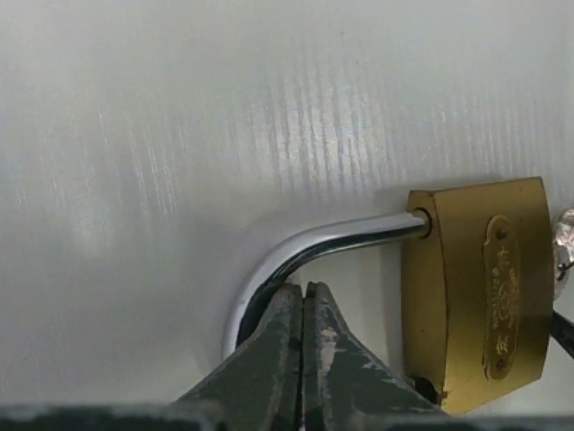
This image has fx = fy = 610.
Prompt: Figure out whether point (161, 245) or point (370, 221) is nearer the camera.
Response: point (161, 245)

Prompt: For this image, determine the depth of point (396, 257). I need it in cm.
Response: 17.4

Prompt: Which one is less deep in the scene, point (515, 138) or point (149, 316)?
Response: point (149, 316)

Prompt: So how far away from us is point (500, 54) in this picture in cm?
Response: 19.1

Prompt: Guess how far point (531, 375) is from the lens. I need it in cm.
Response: 18.4

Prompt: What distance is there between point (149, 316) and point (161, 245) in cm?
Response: 1.6

